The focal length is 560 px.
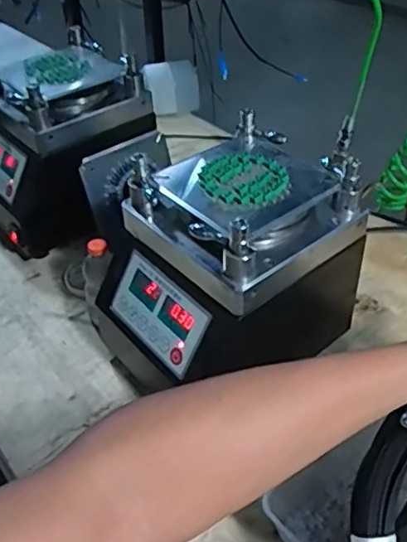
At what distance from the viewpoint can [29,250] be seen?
992 mm

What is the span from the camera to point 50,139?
34.22 inches

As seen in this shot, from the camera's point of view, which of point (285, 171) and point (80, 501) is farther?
point (285, 171)

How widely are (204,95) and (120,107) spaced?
1.084m

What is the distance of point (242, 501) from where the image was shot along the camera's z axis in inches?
12.60

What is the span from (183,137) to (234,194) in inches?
28.49

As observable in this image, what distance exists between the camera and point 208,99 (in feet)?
6.605

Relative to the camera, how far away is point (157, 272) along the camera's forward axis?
690 mm

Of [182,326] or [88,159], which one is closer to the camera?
[182,326]

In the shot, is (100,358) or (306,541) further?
(100,358)

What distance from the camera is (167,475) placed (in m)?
0.296

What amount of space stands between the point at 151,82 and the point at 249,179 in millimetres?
881

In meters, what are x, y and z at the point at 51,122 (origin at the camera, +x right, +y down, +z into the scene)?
(-0.235, -0.231, 0.872)

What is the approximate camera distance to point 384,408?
14.06 inches

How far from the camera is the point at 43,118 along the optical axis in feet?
2.807

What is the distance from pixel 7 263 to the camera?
986 mm

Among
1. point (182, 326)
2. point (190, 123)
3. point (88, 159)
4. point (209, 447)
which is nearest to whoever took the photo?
point (209, 447)

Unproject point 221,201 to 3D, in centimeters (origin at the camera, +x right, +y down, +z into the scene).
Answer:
(2.0, -7.7, 62.4)

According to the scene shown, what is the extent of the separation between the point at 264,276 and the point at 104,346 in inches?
12.27

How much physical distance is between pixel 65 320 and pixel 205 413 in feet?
2.019

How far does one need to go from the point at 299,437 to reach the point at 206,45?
5.905 ft

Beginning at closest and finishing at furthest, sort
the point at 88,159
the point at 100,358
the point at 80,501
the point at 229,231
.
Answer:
the point at 80,501 → the point at 229,231 → the point at 100,358 → the point at 88,159

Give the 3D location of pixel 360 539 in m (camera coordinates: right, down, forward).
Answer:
(0.123, 0.209, 0.447)
